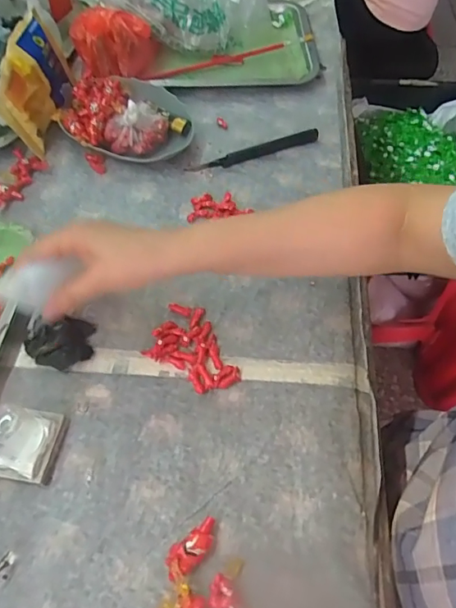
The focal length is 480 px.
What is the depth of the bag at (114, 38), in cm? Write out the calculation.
Endpoints: (72, 43), (158, 43)
Physical span ≈ 11.0 cm
Span in pixels = 158 - 72 = 86 px
Distance from the camera = focal length * physical span / span in pixels = 480 * 11.0 / 86 = 61.4 cm
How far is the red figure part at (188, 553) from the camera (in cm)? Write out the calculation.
Endpoints: (216, 524), (168, 573)
Physical span ≈ 4.6 cm
Span in pixels = sqrt((216 - 168)^2 + (573 - 524)^2) = 69 px
Distance from the camera = focal length * physical span / span in pixels = 480 * 4.6 / 69 = 32.0 cm
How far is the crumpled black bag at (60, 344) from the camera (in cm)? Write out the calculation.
Endpoints: (23, 345), (91, 345)
Physical span ≈ 5.9 cm
Span in pixels = 91 - 23 = 68 px
Distance from the camera = focal length * physical span / span in pixels = 480 * 5.9 / 68 = 41.6 cm
